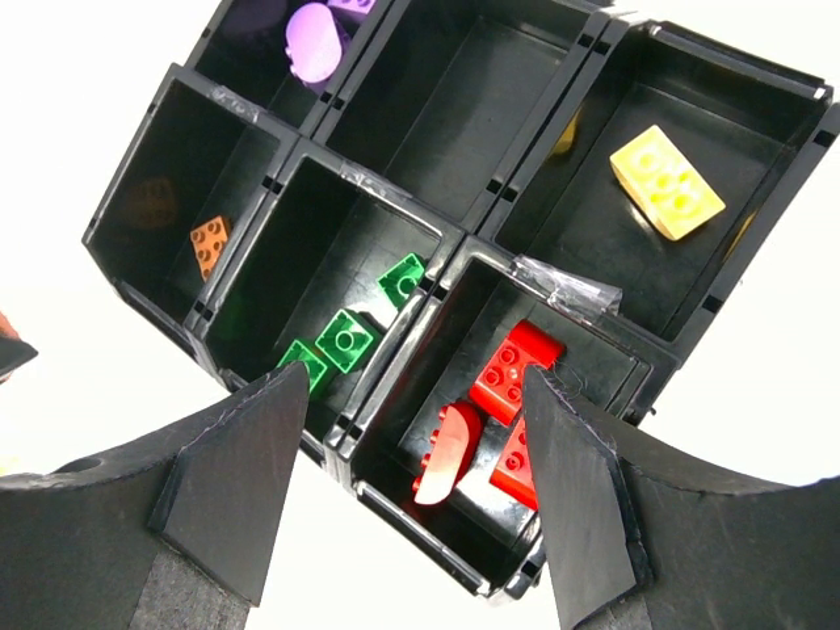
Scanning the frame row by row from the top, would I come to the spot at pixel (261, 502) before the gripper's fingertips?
No.

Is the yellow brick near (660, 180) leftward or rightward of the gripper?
Should be right.

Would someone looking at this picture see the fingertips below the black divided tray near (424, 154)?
Yes.

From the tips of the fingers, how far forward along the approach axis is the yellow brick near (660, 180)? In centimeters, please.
It's 17.1 cm.

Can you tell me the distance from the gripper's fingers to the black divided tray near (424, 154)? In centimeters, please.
I'd put it at 25.6 cm.

